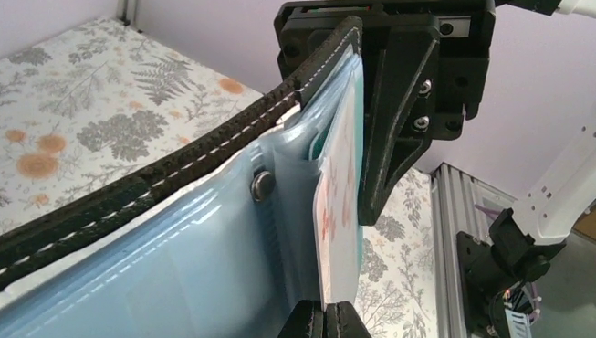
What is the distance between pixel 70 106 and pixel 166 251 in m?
0.579

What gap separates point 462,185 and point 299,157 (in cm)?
80.9

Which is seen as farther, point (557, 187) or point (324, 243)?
point (557, 187)

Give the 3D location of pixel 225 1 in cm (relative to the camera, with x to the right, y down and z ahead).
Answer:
(-13.6, -31.9, 76.7)

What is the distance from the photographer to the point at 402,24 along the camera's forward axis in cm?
16.7

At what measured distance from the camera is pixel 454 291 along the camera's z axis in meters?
0.583

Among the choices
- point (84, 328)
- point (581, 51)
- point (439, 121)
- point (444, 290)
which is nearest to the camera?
point (84, 328)

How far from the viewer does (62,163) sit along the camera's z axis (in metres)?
0.488

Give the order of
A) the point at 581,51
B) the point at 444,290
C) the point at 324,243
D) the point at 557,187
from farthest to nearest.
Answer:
the point at 581,51, the point at 444,290, the point at 557,187, the point at 324,243

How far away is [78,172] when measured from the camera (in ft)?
1.601

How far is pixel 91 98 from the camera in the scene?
23.16 inches

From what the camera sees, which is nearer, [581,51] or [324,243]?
[324,243]

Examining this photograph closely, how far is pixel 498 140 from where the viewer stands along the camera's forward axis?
801 mm

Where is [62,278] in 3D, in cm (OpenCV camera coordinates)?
(-3.3, 1.5, 5.6)

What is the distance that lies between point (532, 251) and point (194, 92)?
578 mm

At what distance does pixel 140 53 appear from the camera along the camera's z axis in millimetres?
716

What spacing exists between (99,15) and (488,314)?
839 mm

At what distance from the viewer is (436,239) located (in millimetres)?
657

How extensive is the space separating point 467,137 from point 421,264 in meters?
0.344

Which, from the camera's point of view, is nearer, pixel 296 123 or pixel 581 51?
pixel 296 123

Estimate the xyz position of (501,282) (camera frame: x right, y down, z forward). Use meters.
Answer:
(0.300, 0.167, 0.559)

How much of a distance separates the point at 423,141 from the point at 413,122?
0.011m

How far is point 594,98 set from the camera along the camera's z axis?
0.710m
